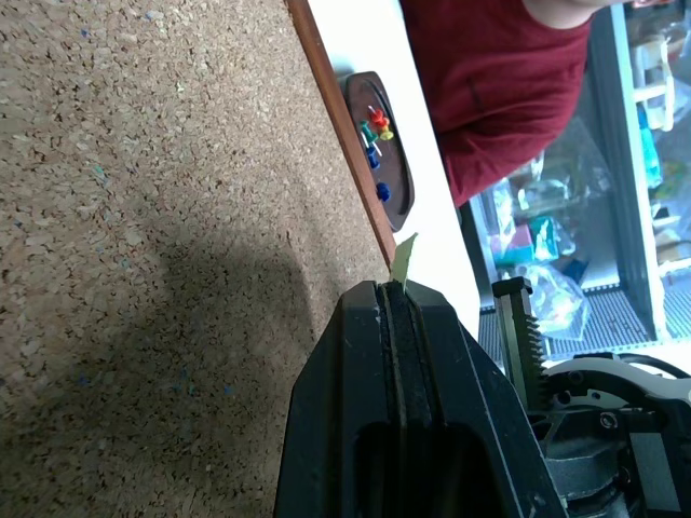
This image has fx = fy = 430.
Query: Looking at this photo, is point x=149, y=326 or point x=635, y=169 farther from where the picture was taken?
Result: point x=635, y=169
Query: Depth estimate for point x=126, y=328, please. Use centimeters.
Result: roughly 7.6 cm
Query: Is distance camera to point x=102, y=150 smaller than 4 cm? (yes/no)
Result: no
